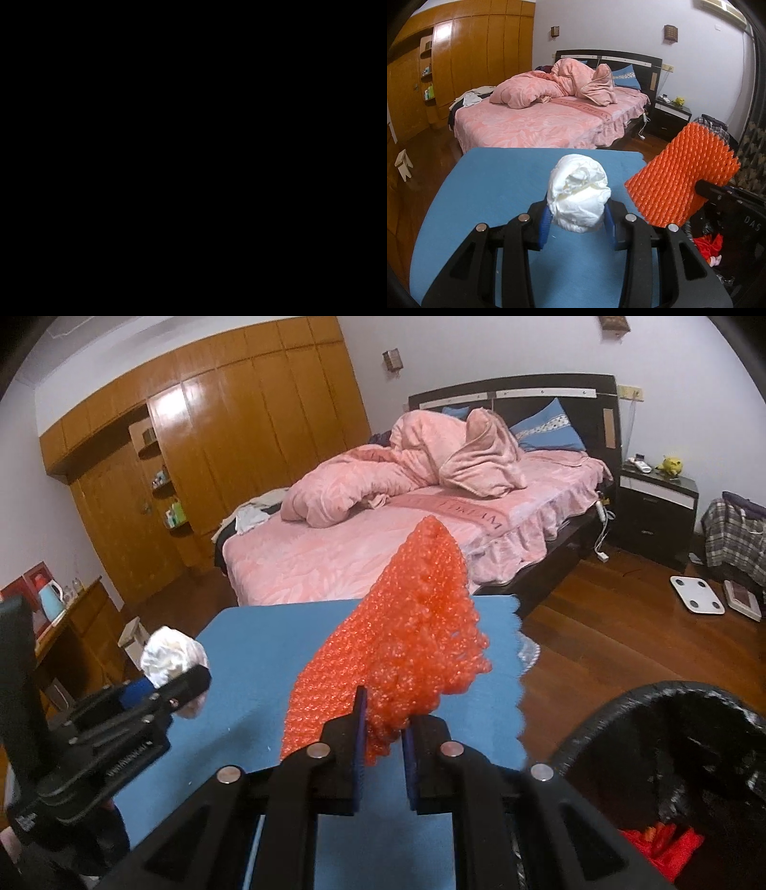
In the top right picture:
### What is the distance between the camera and point column 625, row 118 (metres)?
1.130 meters

### If I'm looking through this camera, how far away is the dark nightstand near column 670, row 113 (metres)?
1.433 meters

### Tell me how far into the scene the blue bench near column 493, row 184 sits, measured from the camera. In metres, please.
0.308 meters

### Which is the closer of the two, the bed near column 533, row 120 or the crumpled white paper wad near column 579, row 192?
the crumpled white paper wad

